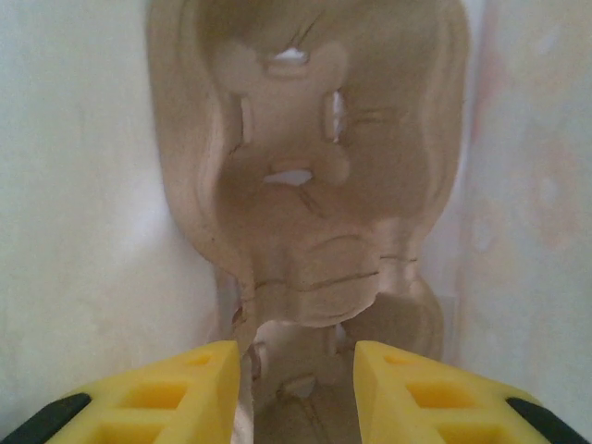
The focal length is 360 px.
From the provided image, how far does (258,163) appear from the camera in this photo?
0.128 m

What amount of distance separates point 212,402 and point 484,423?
1.82 inches

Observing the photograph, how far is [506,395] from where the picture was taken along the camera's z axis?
0.208 ft

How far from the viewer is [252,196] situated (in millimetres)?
126

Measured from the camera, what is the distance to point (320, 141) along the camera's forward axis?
131 mm

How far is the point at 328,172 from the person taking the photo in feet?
0.434

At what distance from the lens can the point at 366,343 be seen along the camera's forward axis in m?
0.087

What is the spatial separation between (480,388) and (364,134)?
8.9cm

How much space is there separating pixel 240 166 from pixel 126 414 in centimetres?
8.5

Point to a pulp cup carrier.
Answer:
[305,185]

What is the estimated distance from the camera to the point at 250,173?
128mm

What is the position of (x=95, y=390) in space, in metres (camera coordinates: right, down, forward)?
(-0.036, 0.030, 0.065)

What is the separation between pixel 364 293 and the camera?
0.125m

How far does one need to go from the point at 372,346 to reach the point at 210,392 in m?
0.039

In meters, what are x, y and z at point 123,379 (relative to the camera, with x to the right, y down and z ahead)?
(-0.032, 0.030, 0.069)
